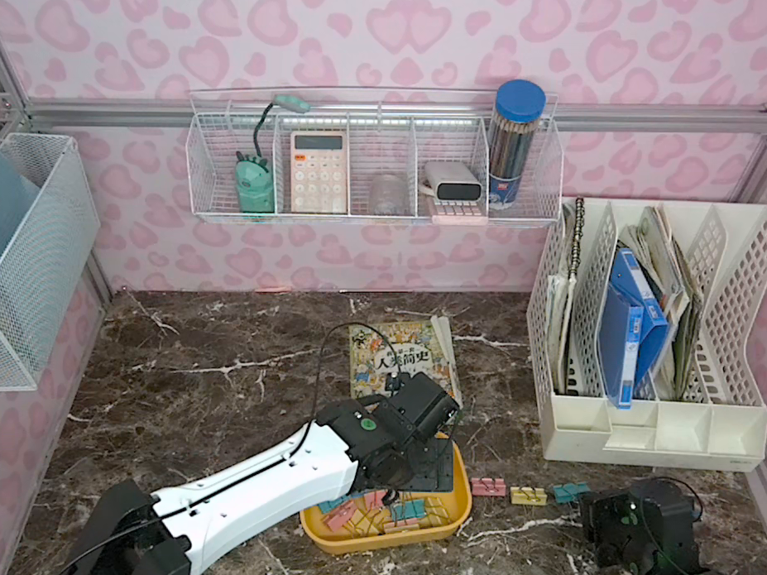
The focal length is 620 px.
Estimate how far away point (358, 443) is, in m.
0.591
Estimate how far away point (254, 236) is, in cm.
117.0
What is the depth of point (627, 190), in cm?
110.3
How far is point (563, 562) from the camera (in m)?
0.887
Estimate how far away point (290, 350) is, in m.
1.148
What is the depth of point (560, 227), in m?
0.940
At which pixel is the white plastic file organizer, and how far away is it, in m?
(643, 315), 0.872 m
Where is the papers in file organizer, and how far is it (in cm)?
(650, 243), 96.8 cm
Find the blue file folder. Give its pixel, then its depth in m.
(632, 332), 0.883 m
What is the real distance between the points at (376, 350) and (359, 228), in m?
0.232
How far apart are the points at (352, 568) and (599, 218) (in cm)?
66.8
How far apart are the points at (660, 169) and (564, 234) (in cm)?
28.1
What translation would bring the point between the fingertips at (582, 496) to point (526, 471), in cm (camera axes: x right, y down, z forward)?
-6.3, -2.1, 7.5
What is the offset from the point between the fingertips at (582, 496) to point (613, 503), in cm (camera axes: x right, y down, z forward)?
0.3, -1.7, -10.5
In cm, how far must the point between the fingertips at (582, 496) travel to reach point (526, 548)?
11.2
